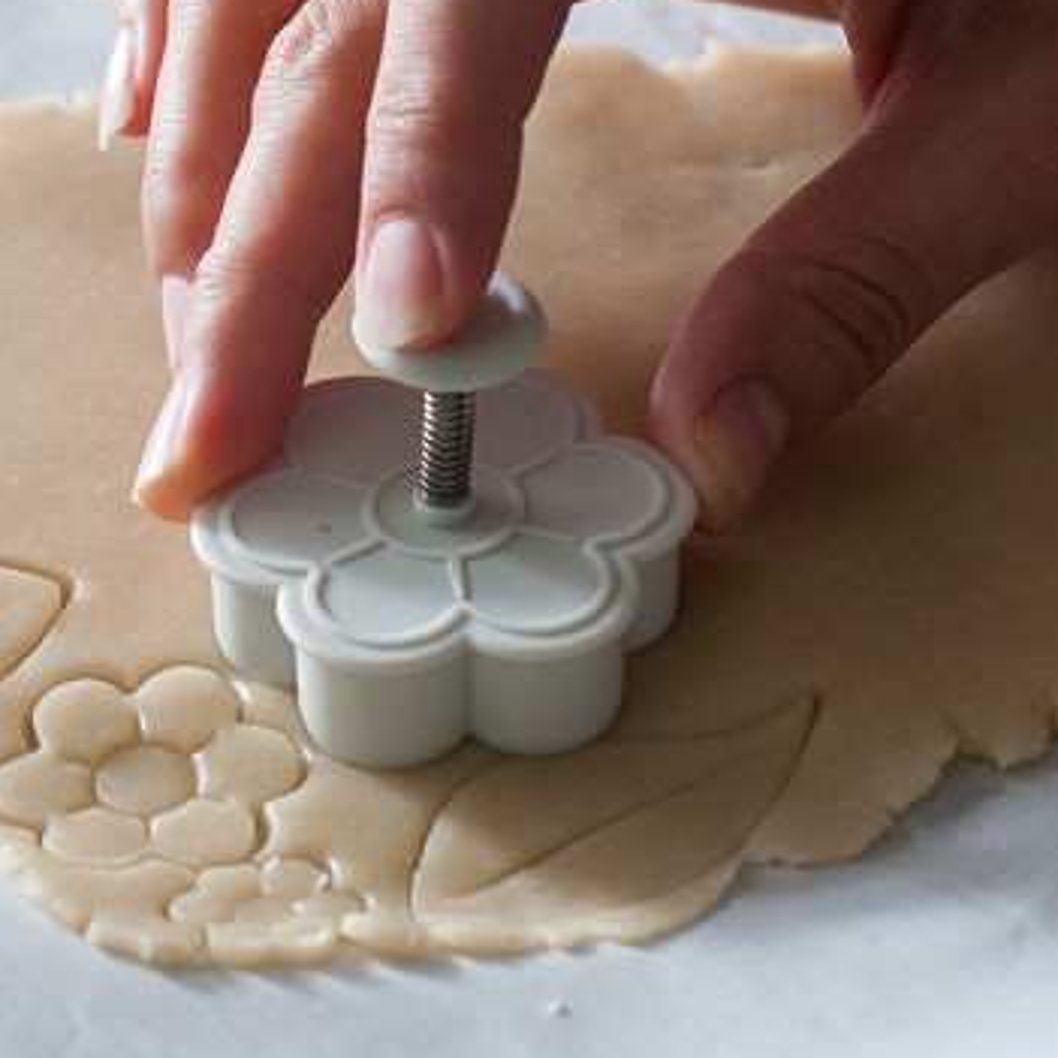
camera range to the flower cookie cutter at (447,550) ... 0.492 m
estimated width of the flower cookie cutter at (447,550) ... 0.049 m
